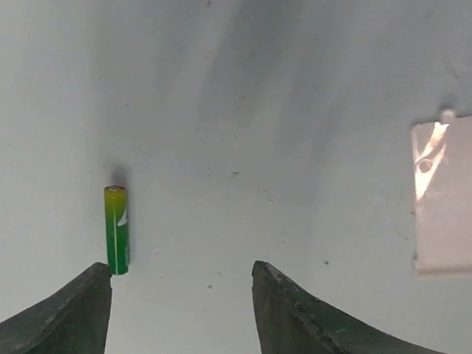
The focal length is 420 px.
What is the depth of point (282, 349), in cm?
10.6
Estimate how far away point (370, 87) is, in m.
0.154
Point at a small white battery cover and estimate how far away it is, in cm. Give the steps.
Location: (451, 195)
Endpoints: (449, 108), (453, 273)
Apparent size = √((453 − 449)² + (273 − 108)²) = 165 px
Actual size ≈ 6.5 cm
Depth = focal length × actual size ÷ apparent size = 420 × 6.5 ÷ 165 = 16.5 cm
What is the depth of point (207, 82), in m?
0.171
